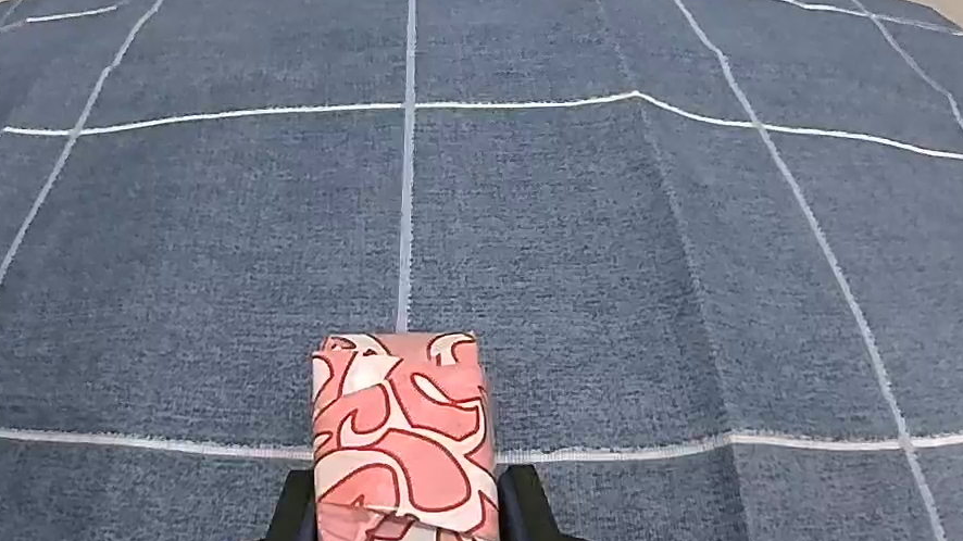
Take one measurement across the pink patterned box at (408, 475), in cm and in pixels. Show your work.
Real size ≈ 3.0 cm
Edges: (314, 478), (494, 473)
Apparent size = √((494 - 314)² + (478 - 473)²) = 180 px
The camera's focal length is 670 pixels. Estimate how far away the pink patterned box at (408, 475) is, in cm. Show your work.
Distance from the camera = focal length · real size / apparent size = 670 · 3.0 / 180 = 11.2 cm
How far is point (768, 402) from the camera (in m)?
0.137
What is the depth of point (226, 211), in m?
0.187
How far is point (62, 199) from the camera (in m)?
0.198
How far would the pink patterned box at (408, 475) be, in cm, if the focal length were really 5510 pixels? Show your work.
Distance from the camera = focal length · real size / apparent size = 5510 · 3.0 / 180 = 91.8 cm
